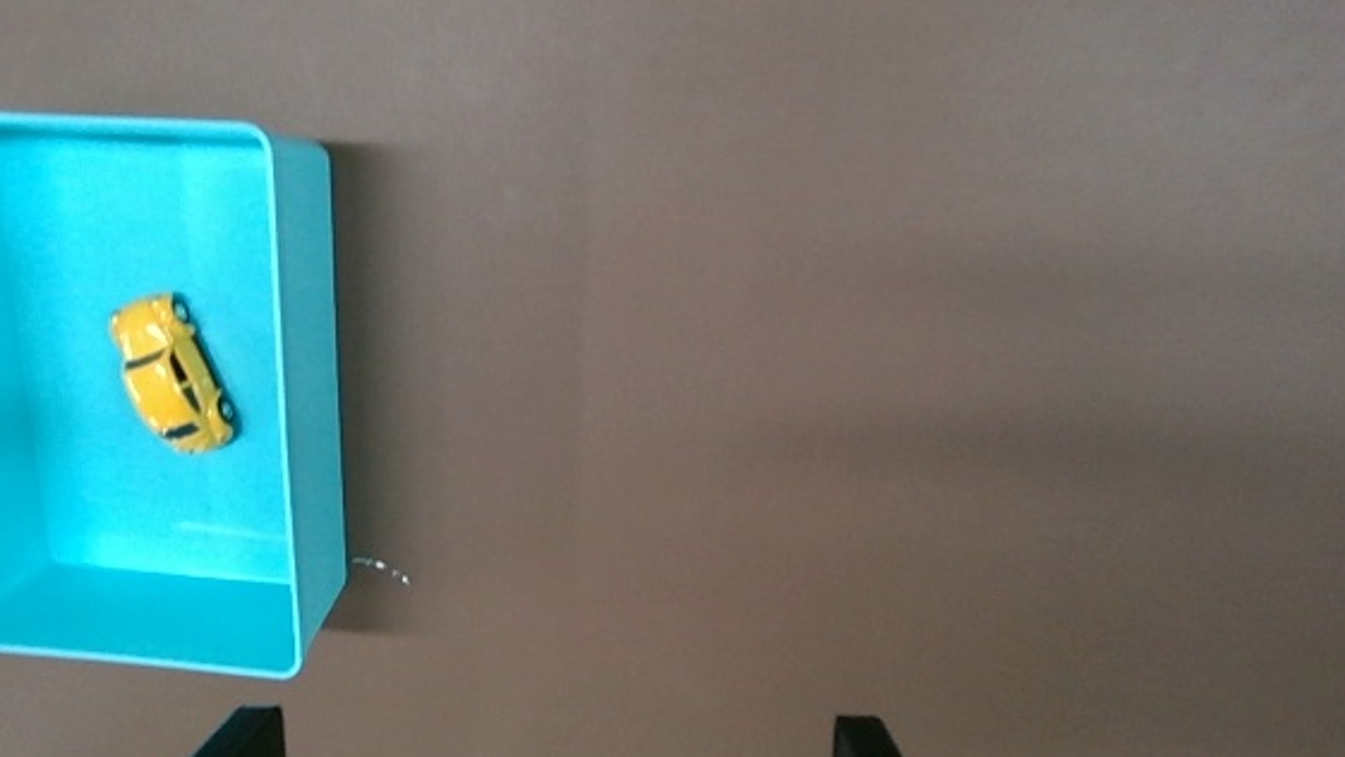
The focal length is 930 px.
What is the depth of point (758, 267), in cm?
56.4
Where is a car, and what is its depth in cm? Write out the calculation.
Location: (183, 406)
Edge pixels: (134, 301), (204, 450)
Apparent span = sqrt((204 - 134)**2 + (450 - 301)**2) = 165 px
True span ~ 10.4 cm
Distance from the camera = focal length * true span / apparent span = 930 * 10.4 / 165 = 58.6 cm
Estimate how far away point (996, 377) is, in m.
0.571
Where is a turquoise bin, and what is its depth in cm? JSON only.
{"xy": [70, 537], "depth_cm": 66.5}
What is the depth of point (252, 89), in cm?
56.0
